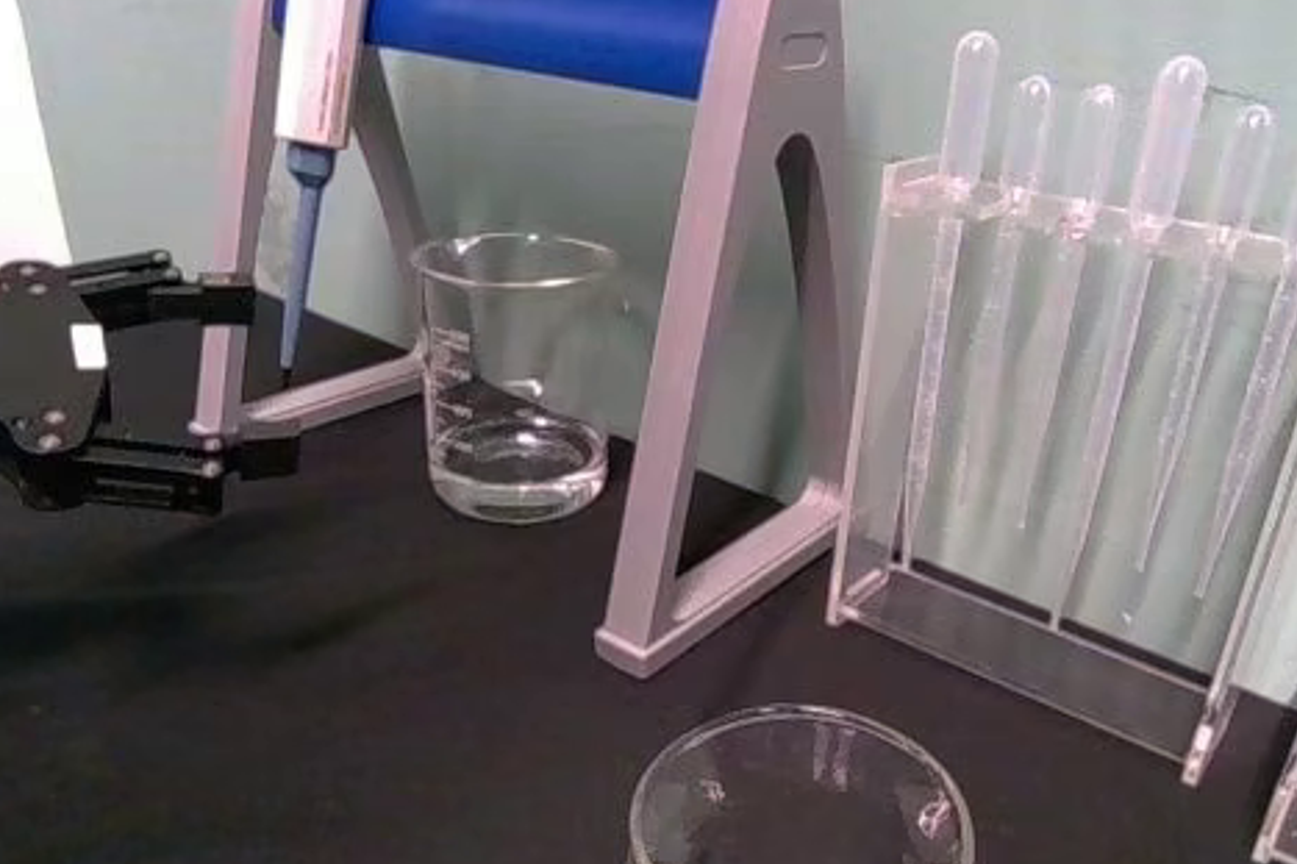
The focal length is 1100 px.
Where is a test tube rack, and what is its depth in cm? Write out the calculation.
Position in the image: (1095, 373)
Endpoints: (982, 675), (1181, 59)
Apparent size = sqrt((1181 - 982)^2 + (675 - 59)^2) = 647 px
True size ≈ 22.9 cm
Distance from the camera = focal length * true size / apparent size = 1100 * 22.9 / 647 = 38.9 cm
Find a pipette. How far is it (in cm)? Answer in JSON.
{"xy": [978, 51], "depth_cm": 35.9}
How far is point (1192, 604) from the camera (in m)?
0.438
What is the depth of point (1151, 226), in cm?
34.7
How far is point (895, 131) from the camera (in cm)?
45.4
